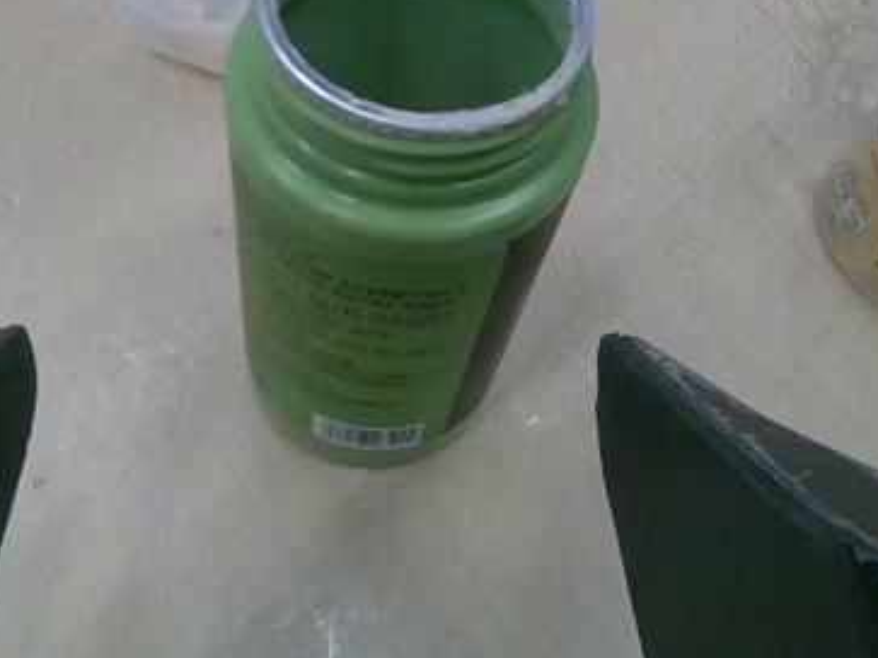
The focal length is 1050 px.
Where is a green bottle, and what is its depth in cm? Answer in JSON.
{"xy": [409, 56], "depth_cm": 15.7}
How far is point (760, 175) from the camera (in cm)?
24.1
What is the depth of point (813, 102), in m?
0.25
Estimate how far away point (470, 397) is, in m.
0.18
